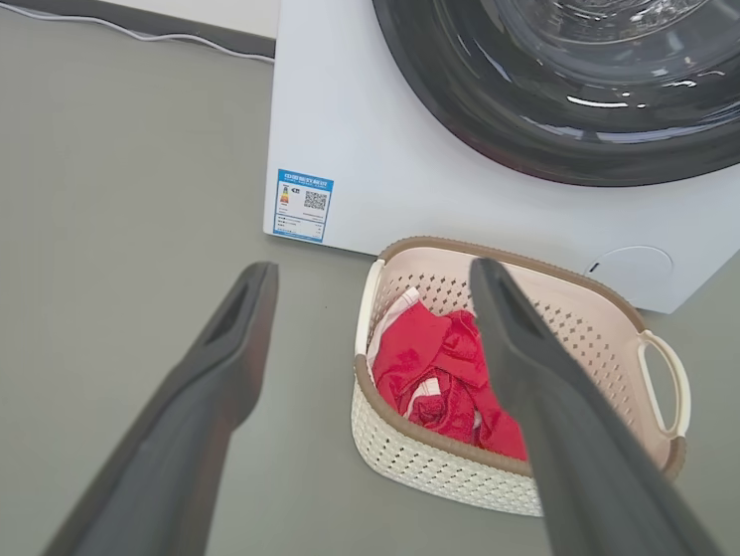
1. Verify: width of the blue-edged label > 20 cm?
nope
2. Could you check which is nearer to the camera, the white washing machine or the basket?
basket
